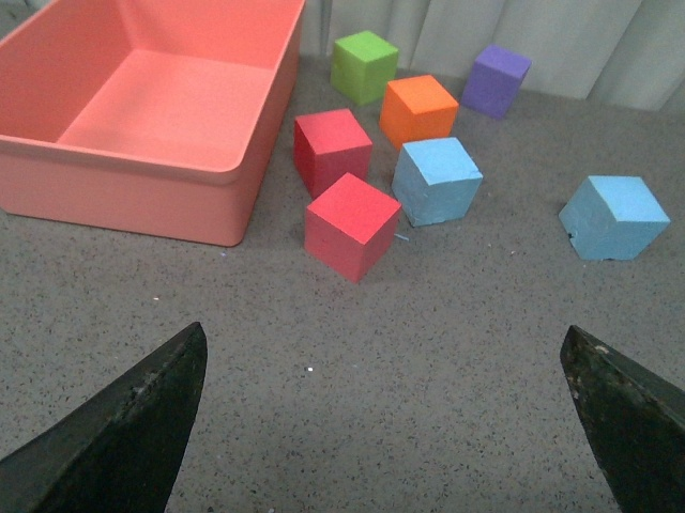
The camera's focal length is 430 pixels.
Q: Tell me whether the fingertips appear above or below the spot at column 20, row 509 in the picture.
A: Above.
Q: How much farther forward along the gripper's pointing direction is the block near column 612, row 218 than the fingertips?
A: 27.9 centimetres.
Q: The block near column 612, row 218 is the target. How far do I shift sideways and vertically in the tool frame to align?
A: Right by 24.0 centimetres; down by 9.3 centimetres.
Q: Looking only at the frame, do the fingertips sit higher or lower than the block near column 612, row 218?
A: Lower.
